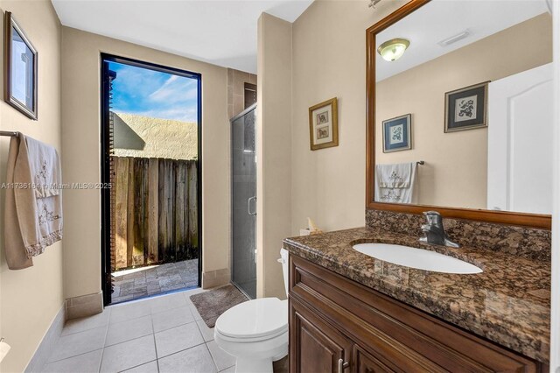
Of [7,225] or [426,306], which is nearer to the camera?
[426,306]

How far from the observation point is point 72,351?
1787 mm

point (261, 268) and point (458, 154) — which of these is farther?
point (261, 268)

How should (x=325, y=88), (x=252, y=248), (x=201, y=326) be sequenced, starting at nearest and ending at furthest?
1. (x=325, y=88)
2. (x=201, y=326)
3. (x=252, y=248)

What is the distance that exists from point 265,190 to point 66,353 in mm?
1842

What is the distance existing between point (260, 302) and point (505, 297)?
135 centimetres

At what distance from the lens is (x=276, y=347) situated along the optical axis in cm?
130

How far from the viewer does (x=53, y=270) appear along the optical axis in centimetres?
189

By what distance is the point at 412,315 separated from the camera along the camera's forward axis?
596 mm

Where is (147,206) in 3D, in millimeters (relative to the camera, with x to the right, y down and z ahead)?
(-1809, 269, 3377)

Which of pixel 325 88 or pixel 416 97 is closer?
pixel 416 97

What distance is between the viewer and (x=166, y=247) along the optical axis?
351 centimetres

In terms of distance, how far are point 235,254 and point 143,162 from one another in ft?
5.91

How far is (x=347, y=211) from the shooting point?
158 centimetres

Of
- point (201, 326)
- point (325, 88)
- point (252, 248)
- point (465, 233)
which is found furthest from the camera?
point (252, 248)

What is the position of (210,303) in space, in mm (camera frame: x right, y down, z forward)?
(-696, 1168, 2475)

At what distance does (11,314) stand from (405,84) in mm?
2296

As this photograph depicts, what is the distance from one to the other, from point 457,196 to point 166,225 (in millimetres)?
3461

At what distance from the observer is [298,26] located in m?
2.03

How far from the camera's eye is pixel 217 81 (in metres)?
2.88

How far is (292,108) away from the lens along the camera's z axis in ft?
6.88

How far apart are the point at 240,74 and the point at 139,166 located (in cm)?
181

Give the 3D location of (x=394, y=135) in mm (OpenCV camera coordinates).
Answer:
(586, -263, 1270)
